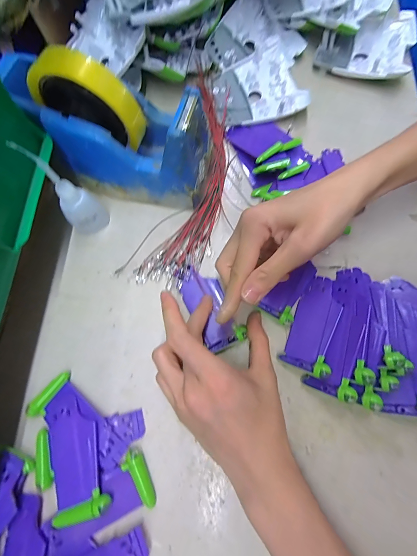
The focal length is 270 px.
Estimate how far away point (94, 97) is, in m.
0.230
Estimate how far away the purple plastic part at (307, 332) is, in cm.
24.8
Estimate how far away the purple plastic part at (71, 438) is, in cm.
22.7
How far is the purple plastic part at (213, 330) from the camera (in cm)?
26.3
